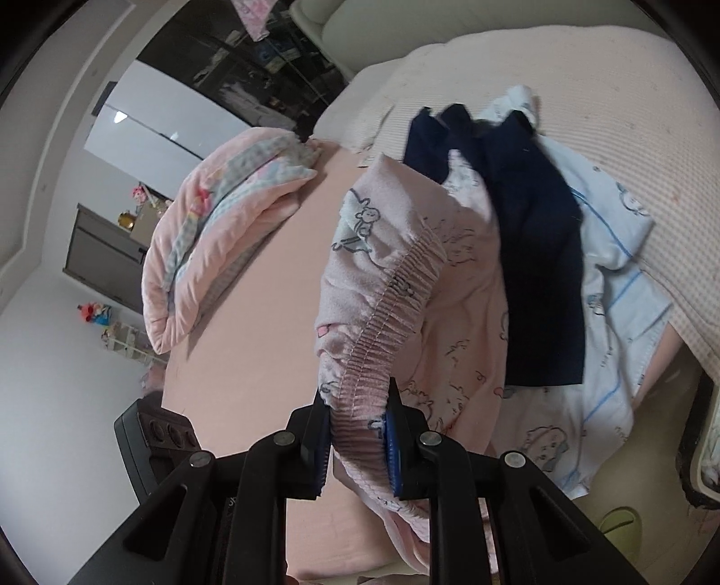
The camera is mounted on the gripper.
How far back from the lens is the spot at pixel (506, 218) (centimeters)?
21.2 centimeters.
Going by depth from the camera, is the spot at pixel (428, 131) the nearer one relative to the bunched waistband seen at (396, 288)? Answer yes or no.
No.
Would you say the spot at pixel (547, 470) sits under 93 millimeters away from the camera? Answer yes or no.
No.
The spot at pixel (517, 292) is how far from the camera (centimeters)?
19.4 centimeters.
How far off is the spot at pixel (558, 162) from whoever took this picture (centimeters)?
16.5 centimeters.
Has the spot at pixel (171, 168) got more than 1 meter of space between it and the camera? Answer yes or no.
Yes.
